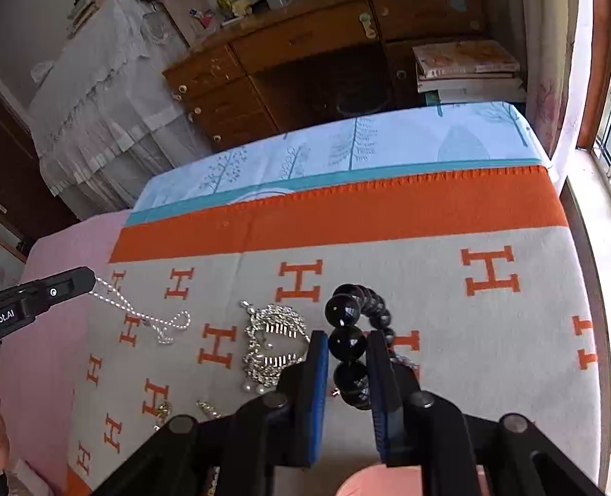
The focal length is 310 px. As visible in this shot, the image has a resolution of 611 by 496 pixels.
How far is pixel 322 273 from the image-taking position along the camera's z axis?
0.951 ft

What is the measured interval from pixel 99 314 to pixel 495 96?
3.045ft

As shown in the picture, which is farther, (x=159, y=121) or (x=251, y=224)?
(x=159, y=121)

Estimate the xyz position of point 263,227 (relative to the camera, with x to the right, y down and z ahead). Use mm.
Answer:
(-49, -24, 357)

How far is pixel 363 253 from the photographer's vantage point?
0.283m

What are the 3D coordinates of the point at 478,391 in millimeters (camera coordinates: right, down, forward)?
(121, 104, 179)

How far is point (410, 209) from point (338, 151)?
5.49 inches

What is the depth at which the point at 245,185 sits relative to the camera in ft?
1.379

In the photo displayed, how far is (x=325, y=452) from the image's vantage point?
20.2 centimetres

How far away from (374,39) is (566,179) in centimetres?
69.4

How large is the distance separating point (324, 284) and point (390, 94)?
1.085 meters

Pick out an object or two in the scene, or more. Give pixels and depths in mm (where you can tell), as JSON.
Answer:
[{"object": "thin silver chain", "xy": [142, 312]}, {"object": "black bracelet", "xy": [353, 315]}, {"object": "blanket", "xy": [472, 365], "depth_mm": 191}]

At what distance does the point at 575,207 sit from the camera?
0.532 metres

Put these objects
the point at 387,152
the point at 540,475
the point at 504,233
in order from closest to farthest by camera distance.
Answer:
the point at 540,475 < the point at 504,233 < the point at 387,152

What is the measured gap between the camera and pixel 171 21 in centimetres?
104.8

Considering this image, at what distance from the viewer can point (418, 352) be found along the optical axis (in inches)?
8.47

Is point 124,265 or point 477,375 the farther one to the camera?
point 124,265

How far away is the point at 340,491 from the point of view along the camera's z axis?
14.2cm
